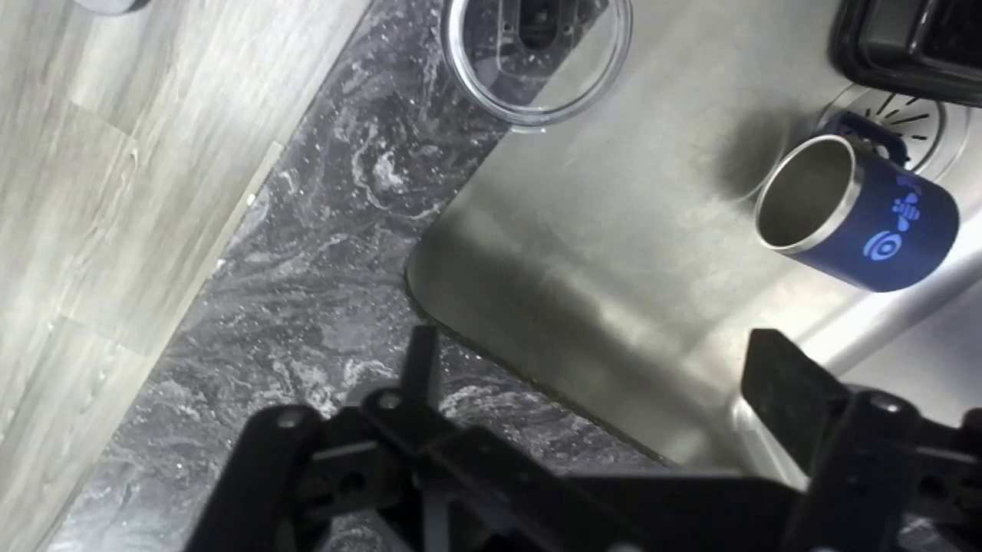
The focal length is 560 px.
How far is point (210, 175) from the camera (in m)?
1.127
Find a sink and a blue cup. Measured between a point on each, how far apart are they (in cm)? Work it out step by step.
Sink: at (614, 253), depth ≈ 48.7 cm
Blue cup: at (882, 223), depth ≈ 38.7 cm
Gap across the image ≈ 16.3 cm
Depth gap = 48.7 − 38.7 = 10.0 cm
Total distance = √(gap across the image² + depth gap²) = √(16.3² + 10.0²) = 19.1 cm
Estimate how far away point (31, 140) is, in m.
1.108
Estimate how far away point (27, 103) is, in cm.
107.3
